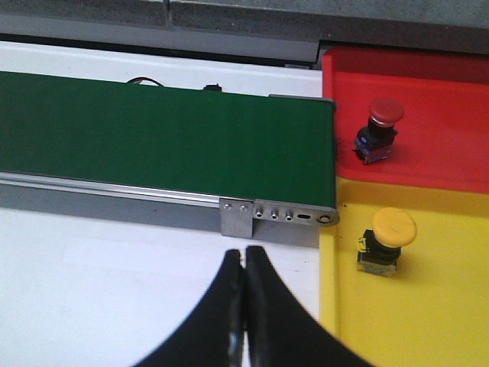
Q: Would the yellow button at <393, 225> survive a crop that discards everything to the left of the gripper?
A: Yes.
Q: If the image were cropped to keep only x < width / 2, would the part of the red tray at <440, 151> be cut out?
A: Yes.
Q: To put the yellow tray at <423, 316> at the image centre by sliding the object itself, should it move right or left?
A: Left.
